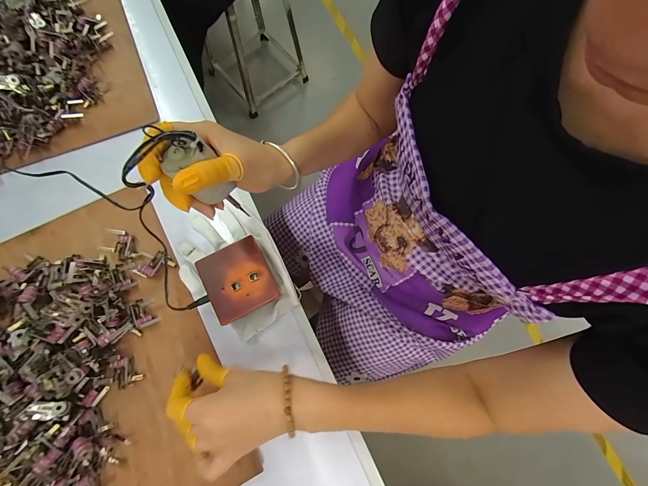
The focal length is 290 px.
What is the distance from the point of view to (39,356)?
0.31m

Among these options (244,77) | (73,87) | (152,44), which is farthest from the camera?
(244,77)

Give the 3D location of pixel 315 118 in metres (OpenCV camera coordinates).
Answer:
(-0.043, -0.648, 1.479)

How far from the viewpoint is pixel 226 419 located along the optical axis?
0.790 ft

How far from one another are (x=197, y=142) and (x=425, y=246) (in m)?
0.27

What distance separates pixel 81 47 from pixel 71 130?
4.94 inches

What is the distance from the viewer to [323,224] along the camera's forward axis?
1.656 feet

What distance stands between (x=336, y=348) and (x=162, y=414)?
28.1 centimetres

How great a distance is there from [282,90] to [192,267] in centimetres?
113.5

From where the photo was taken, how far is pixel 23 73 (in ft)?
1.30

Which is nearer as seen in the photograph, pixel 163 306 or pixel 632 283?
pixel 632 283

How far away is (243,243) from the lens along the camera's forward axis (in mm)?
346

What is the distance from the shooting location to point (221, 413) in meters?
0.24

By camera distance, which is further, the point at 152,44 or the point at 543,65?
the point at 152,44

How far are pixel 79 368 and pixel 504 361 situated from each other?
0.46m

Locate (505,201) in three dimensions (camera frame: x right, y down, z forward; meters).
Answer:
(0.133, -0.030, 0.209)

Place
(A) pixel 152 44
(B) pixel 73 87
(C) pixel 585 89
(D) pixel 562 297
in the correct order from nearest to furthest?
(C) pixel 585 89 → (D) pixel 562 297 → (B) pixel 73 87 → (A) pixel 152 44

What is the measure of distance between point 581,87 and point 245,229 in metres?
0.34

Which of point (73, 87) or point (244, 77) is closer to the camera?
point (73, 87)

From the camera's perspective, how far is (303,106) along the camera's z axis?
1.38 meters

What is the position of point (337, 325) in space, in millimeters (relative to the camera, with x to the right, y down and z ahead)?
(25, 153, 528)

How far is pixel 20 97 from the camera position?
1.278 ft

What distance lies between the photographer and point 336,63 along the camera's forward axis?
139.1 cm
